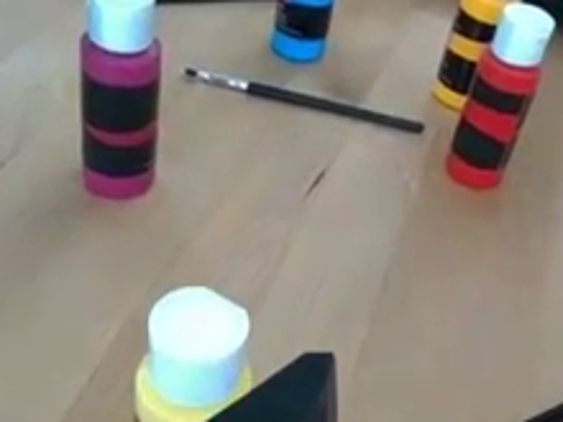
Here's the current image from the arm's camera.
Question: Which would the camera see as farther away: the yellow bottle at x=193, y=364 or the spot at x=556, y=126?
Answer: spot at x=556, y=126

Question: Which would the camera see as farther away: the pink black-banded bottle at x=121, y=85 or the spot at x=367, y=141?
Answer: spot at x=367, y=141

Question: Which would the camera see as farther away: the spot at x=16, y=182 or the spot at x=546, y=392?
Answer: spot at x=16, y=182

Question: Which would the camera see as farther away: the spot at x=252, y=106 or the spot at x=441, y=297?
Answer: spot at x=252, y=106

